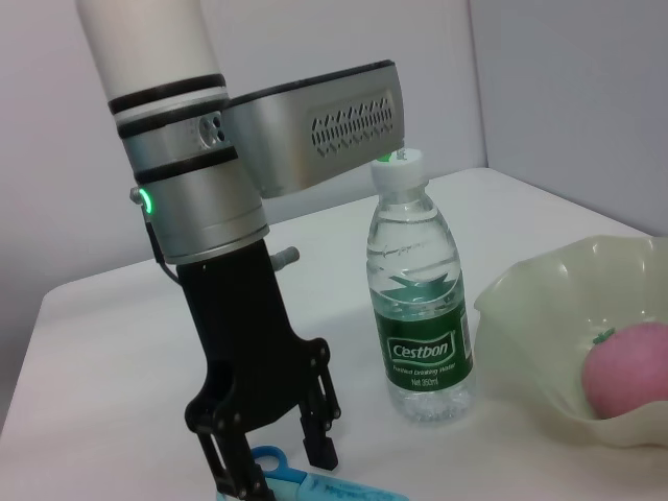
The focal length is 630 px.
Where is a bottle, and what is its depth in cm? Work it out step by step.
Pixel: (413, 268)
Edges: (371, 293), (462, 279)
Size in the image = sqrt((462 - 371)^2 + (293 - 279)^2) = 92 px
True size ≈ 5.6 cm
Depth = focal length * true size / size in the image = 630 * 5.6 / 92 = 38.3 cm
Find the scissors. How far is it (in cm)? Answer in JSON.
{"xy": [290, 484], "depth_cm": 37.9}
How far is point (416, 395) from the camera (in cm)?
40.4
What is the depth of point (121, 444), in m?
0.46
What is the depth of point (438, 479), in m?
0.37
